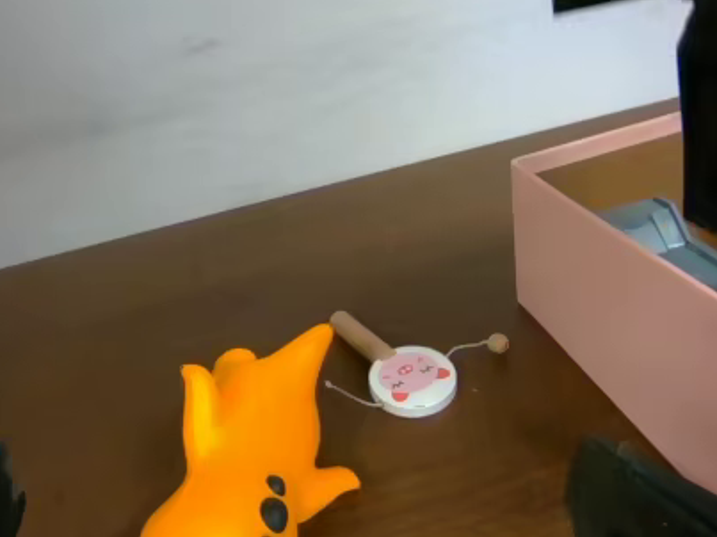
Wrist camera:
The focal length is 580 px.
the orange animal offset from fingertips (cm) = left: 2.9, then down: 10.9, then forward: 7.6
